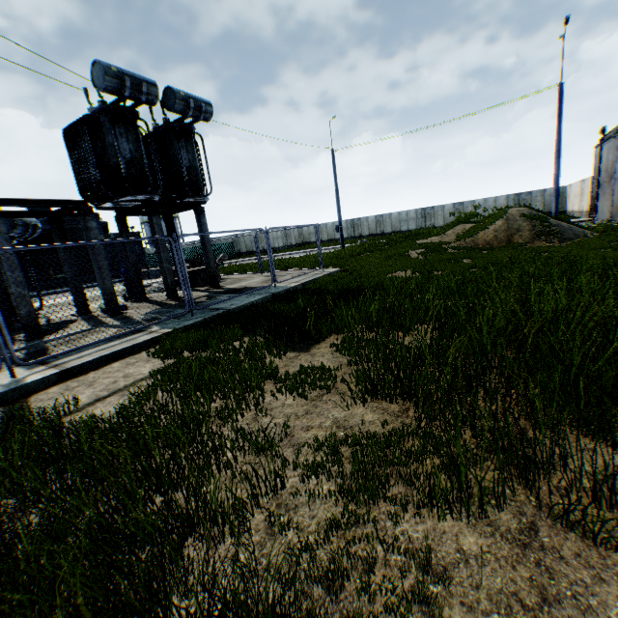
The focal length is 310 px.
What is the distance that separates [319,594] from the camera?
1.68m

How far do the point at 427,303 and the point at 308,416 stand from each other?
378 centimetres

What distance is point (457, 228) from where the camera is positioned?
56.4 ft

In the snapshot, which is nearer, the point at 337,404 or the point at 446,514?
the point at 446,514

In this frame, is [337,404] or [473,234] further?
[473,234]

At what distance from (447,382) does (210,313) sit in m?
6.84

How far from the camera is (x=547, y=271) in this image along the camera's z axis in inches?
295

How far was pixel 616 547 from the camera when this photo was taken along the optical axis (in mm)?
1646

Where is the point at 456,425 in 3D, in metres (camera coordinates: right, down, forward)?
(1.31, 1.04, 2.75)

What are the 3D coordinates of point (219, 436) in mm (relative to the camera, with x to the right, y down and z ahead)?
(-820, 1175, 2838)

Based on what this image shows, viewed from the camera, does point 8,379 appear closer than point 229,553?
No

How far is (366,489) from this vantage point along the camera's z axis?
2.26 meters

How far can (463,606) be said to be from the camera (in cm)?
154

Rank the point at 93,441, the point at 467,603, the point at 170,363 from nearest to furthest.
the point at 467,603 < the point at 93,441 < the point at 170,363

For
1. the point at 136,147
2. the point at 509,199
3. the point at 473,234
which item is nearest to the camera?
the point at 136,147

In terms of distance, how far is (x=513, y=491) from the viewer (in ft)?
6.81

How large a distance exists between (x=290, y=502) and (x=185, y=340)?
189 inches

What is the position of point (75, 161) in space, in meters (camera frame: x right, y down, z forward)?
(-8.11, -5.12, 10.75)

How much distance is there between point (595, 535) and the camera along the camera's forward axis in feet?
5.57

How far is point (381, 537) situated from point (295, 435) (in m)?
1.26

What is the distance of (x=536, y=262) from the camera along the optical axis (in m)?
8.88

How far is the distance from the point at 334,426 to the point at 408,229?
46580 millimetres

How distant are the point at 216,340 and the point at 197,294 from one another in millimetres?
6876
